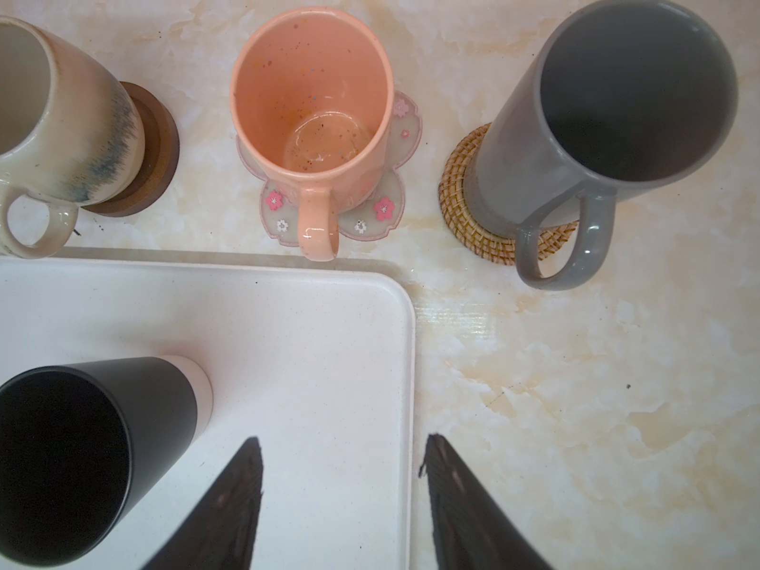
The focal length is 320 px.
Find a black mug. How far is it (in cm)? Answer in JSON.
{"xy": [80, 432], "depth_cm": 20.8}
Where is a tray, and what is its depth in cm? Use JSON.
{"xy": [299, 341], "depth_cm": 25.2}
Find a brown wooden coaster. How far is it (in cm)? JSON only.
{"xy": [495, 248], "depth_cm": 24.5}
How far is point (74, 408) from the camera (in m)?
0.203
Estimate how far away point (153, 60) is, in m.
0.287
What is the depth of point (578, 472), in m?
0.231
